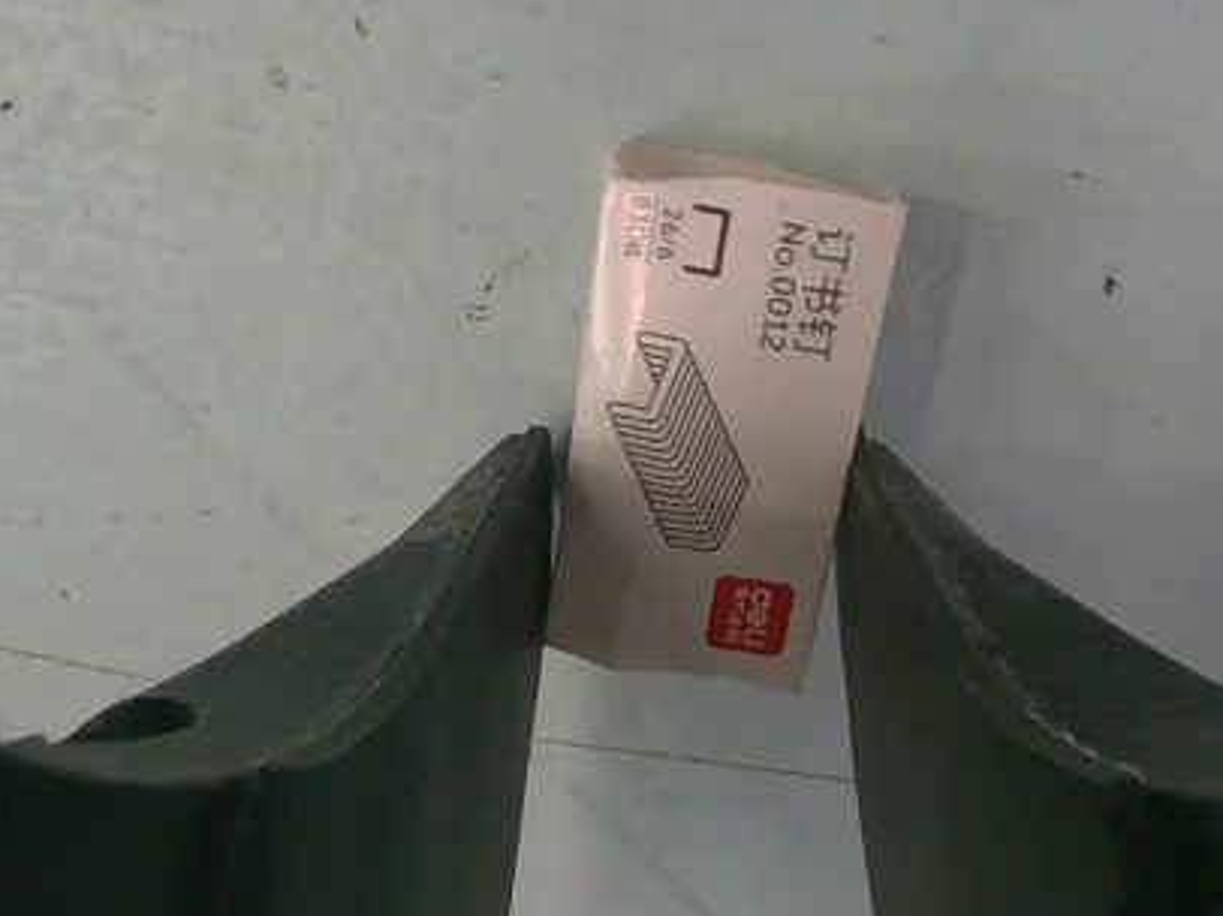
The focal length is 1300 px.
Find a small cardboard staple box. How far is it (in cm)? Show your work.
Position in the image: (742, 251)
Edge pixels: (661, 671), (762, 166)
Span in pixels = √((762 − 661)² + (671 − 166)²) = 515 px
Actual span ≈ 5.4 cm
Depth = focal length × actual span / span in pixels = 1300 × 5.4 / 515 = 13.6 cm
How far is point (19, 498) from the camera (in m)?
0.154
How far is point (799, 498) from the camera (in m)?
0.134
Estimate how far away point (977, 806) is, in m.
0.072
